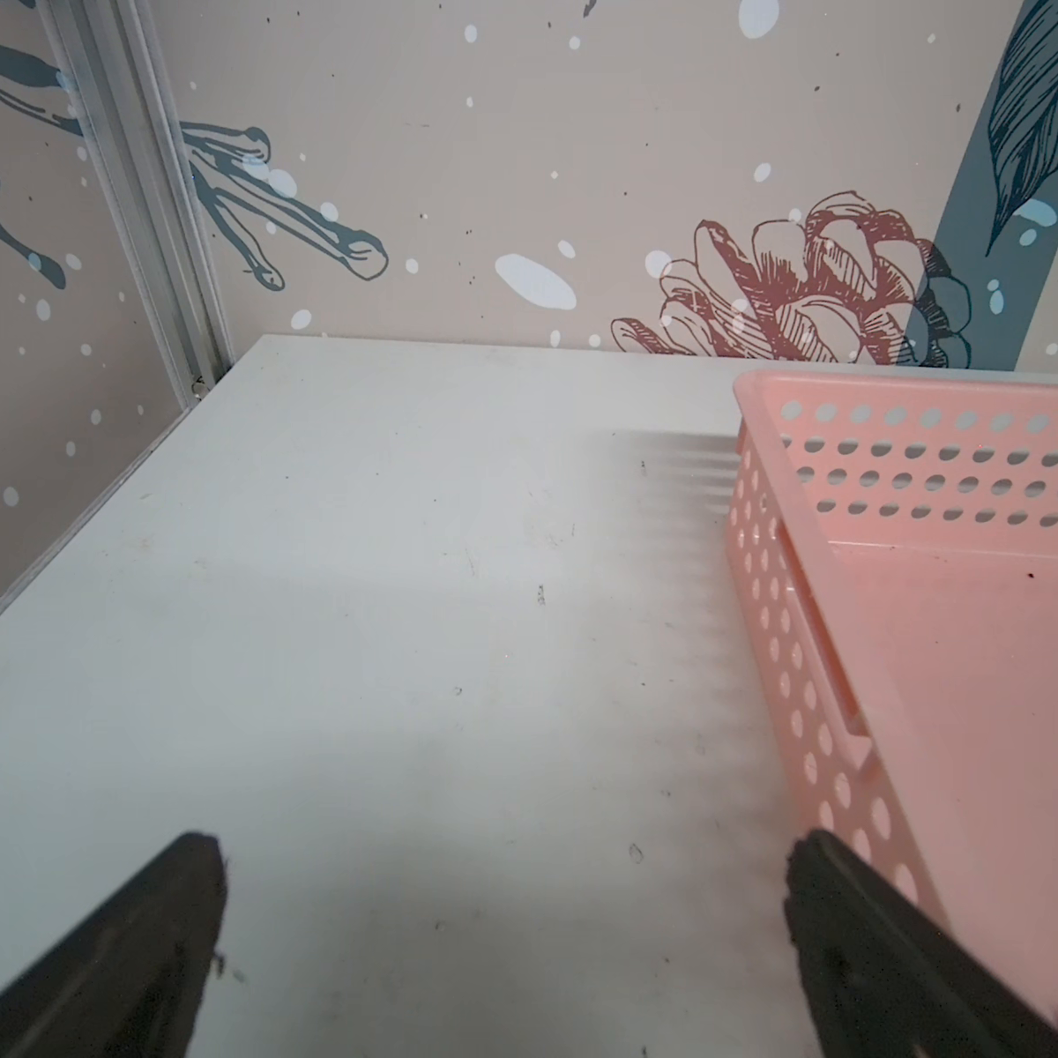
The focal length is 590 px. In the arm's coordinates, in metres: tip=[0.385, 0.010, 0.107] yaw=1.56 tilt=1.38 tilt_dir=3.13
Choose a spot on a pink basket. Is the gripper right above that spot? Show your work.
Pink basket: pixel (1054, 644)
Where the gripper would land: (504, 1042)
Gap right in the image ~ 0.232 m
Gap up in the image ~ 0.122 m
Image right, in the arm's axes = (cos(yaw), sin(yaw)) = (cos(1.56), sin(1.56)) = (0.011, 1.000)
Image up, in the arm's axes = (-sin(yaw), cos(yaw)) = (-1.000, 0.011)
Move = gap right * image right + gap up * image up = 0.232 * (0.011, 1.000) + 0.122 * (-1.000, 0.011) = (-0.119, 0.233) m
New position = tip + move = (0.385, 0.010) + (-0.119, 0.233) = (0.266, 0.243) m
Distance to move = sqrt((-0.119)**2 + 0.233**2) = 0.262 m
Lined up (within 0.02 m)? 0.262 >= 0.02, so no
